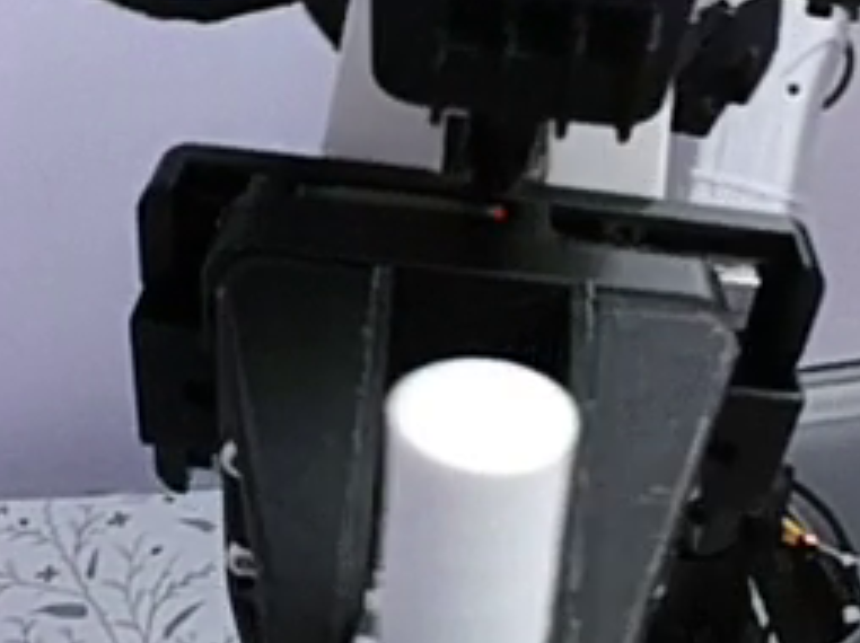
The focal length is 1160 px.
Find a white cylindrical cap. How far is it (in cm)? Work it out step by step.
Location: (479, 431)
Edge pixels: (381, 528), (559, 541)
Span in pixels = √((559 − 381)² + (541 − 528)²) = 178 px
Physical span ≈ 1.6 cm
Distance = focal length × physical span ÷ span in pixels = 1160 × 1.6 ÷ 178 = 10.4 cm
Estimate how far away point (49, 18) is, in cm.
64.4
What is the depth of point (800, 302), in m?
0.163
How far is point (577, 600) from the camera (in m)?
0.122
